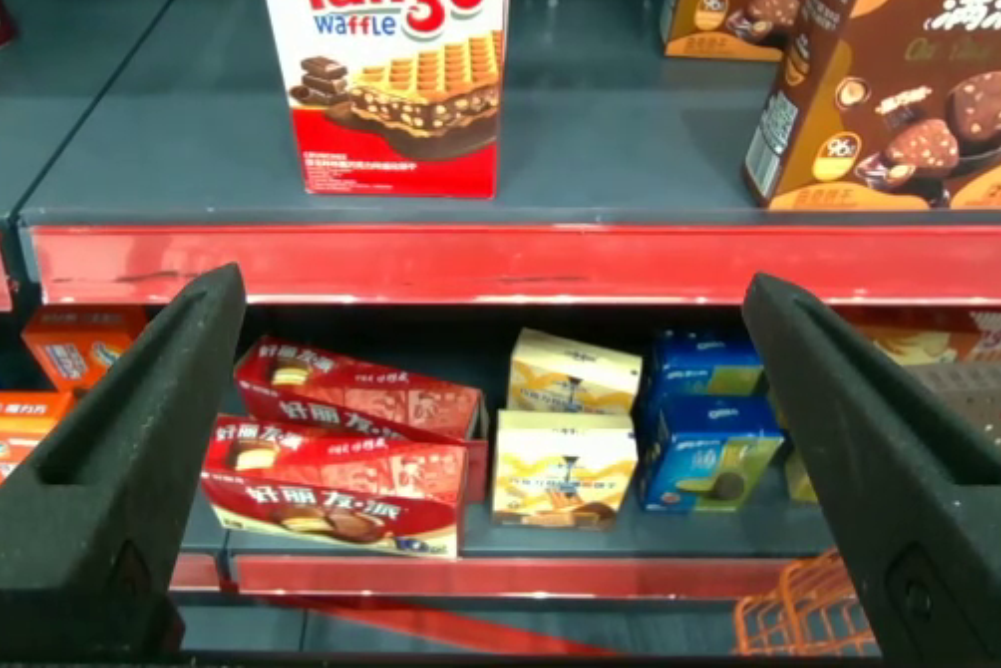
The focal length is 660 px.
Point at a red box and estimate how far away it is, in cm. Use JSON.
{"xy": [326, 477], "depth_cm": 57.3}
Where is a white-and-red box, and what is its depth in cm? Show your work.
Pixel: (387, 16)
Opposite edges: (284, 74), (501, 74)
Size in pixels = 501 - 284 = 217 px
Actual size ~ 10.7 cm
Distance from the camera = focal length * actual size / size in pixels = 660 * 10.7 / 217 = 32.5 cm
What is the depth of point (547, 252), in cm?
35.9
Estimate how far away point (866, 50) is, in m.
0.301
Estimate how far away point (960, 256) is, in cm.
35.4
